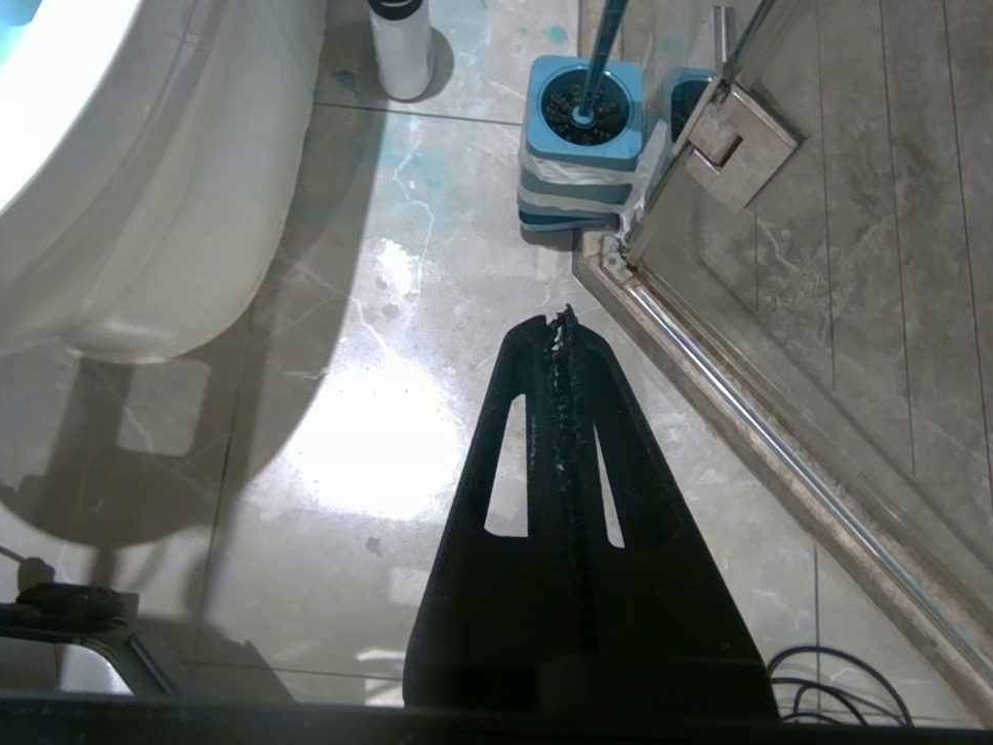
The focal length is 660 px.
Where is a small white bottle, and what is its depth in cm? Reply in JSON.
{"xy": [401, 47], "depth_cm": 67.6}
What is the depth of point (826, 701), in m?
0.636
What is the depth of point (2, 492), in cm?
63.6
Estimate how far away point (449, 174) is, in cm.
75.5
